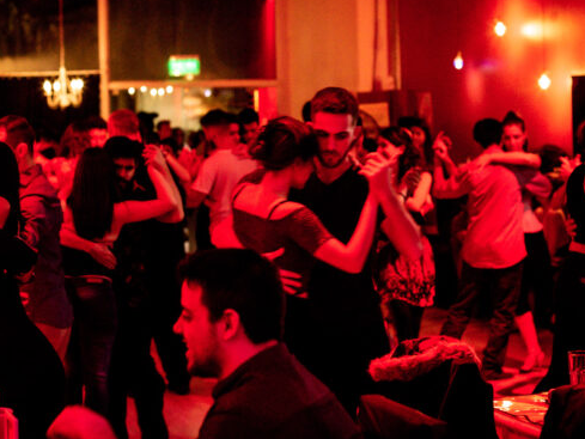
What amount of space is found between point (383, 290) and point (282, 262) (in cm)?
286

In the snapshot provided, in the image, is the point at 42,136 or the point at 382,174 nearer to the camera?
the point at 382,174

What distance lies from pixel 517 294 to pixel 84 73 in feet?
23.1

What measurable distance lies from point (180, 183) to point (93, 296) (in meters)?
3.26

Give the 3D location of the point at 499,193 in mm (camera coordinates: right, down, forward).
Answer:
(1327, -169, 7246)

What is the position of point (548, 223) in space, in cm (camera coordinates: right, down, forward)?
(192, 3, 849)

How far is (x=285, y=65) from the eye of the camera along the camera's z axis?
1349 cm

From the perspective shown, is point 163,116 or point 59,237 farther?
point 163,116

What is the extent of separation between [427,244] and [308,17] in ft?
23.1

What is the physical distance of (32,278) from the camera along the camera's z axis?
193 inches

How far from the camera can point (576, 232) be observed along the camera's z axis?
5.20 m

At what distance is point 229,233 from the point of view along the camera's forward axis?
13.8 ft

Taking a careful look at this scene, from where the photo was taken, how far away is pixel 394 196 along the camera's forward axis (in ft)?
12.1

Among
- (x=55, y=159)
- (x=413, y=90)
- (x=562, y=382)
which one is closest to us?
(x=562, y=382)

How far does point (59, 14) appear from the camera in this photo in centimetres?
1259

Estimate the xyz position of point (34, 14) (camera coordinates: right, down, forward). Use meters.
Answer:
(-2.92, -2.32, 12.50)

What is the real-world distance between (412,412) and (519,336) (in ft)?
21.3

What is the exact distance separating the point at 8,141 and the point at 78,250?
0.65 m

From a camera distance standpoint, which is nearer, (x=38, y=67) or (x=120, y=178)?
(x=120, y=178)

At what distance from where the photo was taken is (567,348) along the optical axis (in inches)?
197

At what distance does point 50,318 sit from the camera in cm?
512

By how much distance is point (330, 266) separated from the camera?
384 cm

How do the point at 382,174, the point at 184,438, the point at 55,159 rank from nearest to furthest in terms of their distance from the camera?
the point at 382,174, the point at 184,438, the point at 55,159
